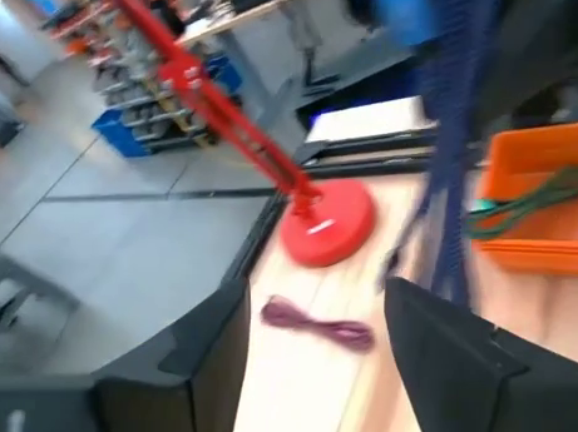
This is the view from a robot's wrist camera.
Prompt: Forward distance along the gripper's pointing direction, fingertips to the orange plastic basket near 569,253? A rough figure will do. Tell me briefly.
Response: About 220 mm along the axis.

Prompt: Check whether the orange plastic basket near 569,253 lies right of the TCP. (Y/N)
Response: Y

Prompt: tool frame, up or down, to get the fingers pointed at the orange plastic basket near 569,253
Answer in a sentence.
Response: It's down.

